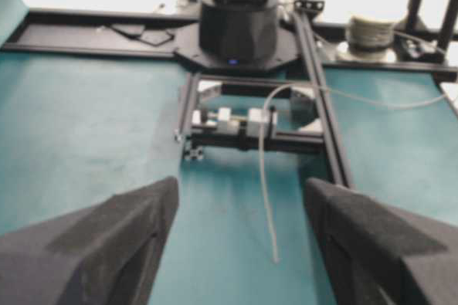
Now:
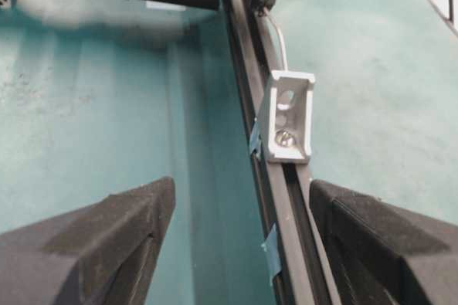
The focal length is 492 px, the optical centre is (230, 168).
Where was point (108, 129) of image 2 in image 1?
[264, 230]
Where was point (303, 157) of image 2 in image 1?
hidden
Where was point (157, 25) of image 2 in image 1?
[283, 164]
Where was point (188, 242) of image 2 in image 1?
[310, 290]
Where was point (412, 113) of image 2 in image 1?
[443, 217]
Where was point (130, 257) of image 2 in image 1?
on the gripper
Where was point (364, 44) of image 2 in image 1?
[415, 169]
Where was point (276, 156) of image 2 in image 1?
hidden
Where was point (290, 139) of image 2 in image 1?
hidden
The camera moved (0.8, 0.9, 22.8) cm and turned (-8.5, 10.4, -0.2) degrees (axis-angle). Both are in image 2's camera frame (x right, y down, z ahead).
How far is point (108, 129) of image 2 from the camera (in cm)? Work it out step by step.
Match in image 1: (264, 230)
Lens distortion: small
Without the rotation = (264, 230) rotated by (8.5, -10.4, 0.2) degrees = (174, 157)
Shift in x = 174 - 108 = 66 px
Pixels from centre = 174 - 230 = -56 px
Depth = (focal length * move right - pixels from centre * move ahead) / shift = (492 * 0.8 - (-56) * 22.8) / 66 = (393.6 - (-1276.8)) / 66 = 1670.4 / 66 = 25.3 cm
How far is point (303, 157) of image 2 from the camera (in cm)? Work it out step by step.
Match in image 1: hidden, so can't triangulate
Estimated depth ≈ 20.7 cm
